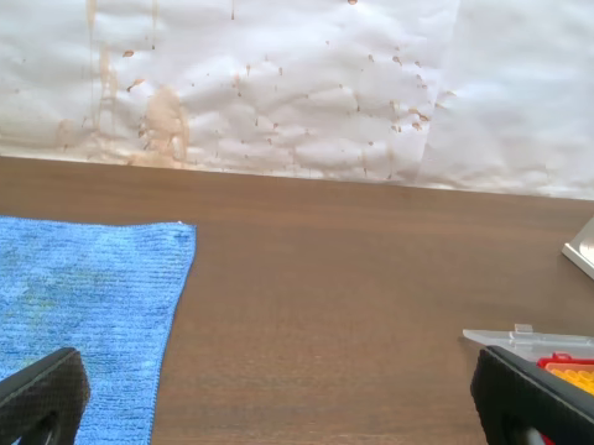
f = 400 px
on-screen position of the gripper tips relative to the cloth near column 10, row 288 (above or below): below
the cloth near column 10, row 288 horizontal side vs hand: left
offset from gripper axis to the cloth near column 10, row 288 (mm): left 241 / down 132
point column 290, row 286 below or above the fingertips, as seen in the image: above
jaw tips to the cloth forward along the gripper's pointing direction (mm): 201
